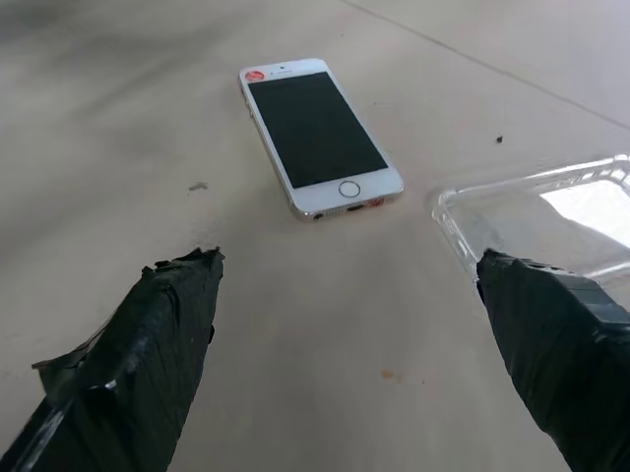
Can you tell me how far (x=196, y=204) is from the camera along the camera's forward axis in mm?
178

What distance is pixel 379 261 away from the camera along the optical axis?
166 millimetres

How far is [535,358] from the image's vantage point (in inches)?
2.91

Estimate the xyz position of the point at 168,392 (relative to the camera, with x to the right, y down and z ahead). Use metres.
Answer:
(-0.025, 0.028, 0.068)

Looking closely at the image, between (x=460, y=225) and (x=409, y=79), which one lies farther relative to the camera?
(x=409, y=79)

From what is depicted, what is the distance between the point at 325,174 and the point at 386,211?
0.035 meters

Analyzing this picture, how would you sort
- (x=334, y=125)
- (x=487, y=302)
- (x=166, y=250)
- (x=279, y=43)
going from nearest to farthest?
(x=487, y=302) < (x=166, y=250) < (x=334, y=125) < (x=279, y=43)

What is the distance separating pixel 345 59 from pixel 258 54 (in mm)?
57

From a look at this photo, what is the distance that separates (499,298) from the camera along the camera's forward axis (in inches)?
3.52

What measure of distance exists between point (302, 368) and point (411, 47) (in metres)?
0.237

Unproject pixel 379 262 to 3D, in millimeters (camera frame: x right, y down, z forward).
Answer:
(30, 11, 166)

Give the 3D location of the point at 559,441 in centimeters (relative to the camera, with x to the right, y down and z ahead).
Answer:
(4.5, 3.7, 6.9)

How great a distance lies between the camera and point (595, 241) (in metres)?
0.172

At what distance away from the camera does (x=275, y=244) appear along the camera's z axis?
16.7cm

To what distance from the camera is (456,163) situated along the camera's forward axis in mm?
199

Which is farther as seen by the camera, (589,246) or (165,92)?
(165,92)

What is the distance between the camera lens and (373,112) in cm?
22.2

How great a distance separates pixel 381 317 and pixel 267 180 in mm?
85

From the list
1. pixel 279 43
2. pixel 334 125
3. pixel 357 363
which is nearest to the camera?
pixel 357 363

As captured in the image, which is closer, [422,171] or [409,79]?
[422,171]

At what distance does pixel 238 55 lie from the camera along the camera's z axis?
9.94 inches

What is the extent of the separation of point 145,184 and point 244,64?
0.366ft

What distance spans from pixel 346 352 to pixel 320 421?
25 mm
